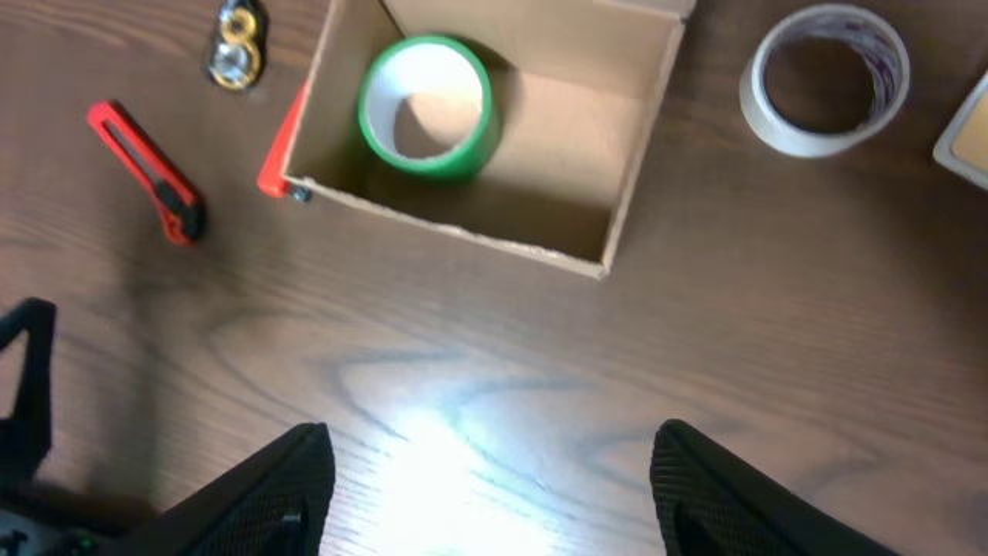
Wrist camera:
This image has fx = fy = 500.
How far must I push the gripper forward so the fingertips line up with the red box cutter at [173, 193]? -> About 12.2 inches
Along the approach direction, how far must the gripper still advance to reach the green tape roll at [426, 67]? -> About 11.9 inches
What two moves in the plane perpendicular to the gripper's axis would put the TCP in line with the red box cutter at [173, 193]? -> 9.9 inches to the left, 1.3 inches down
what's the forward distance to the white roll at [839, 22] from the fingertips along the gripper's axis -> About 11.3 inches
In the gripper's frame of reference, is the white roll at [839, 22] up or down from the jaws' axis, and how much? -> 3.4 inches up
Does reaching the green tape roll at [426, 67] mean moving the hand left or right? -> Left
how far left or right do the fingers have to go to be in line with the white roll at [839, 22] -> 8.8 inches to the right
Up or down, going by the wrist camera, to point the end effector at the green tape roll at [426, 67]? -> Up
